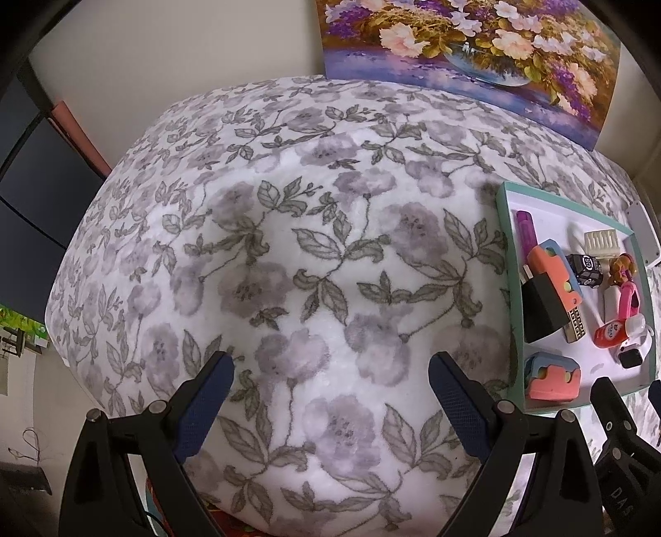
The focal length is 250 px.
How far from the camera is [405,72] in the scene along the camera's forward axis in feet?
1.080

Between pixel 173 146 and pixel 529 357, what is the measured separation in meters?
0.628

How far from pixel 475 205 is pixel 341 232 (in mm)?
153

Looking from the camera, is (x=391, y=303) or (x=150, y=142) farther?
(x=150, y=142)

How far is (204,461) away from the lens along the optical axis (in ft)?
0.577

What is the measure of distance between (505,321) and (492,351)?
3.2 cm

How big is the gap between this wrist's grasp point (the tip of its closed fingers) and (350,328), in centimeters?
8.0

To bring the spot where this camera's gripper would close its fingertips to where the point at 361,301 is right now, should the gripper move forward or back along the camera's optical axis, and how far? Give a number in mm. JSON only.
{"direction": "forward", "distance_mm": 86}

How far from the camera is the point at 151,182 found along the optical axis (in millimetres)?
342

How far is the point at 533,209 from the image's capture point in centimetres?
22.1

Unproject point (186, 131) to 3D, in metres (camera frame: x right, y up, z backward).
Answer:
(-0.293, 0.313, -0.392)

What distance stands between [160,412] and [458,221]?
0.275m

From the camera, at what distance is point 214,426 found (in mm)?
189

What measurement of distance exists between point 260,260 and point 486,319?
221 millimetres

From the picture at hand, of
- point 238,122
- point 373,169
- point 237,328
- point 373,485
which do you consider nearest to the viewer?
point 373,485

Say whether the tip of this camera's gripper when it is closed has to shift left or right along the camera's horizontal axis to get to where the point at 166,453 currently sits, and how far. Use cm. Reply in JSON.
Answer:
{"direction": "left", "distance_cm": 4.3}

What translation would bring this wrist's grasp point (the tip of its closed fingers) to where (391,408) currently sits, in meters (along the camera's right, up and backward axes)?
(0.049, -0.064, -0.049)

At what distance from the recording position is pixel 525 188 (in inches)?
8.10

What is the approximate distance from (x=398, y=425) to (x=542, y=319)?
14.6 cm

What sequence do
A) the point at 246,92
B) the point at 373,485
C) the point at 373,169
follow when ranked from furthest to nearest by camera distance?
the point at 246,92 > the point at 373,169 > the point at 373,485

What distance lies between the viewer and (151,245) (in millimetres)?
281

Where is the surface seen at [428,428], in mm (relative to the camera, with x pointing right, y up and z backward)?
(79, -115, -168)

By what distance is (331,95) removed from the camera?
35.4 centimetres

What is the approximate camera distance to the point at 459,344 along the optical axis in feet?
0.622

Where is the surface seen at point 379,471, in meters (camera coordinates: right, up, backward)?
(0.040, -0.150, -0.159)

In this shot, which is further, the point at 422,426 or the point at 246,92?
the point at 246,92

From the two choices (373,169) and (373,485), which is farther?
(373,169)
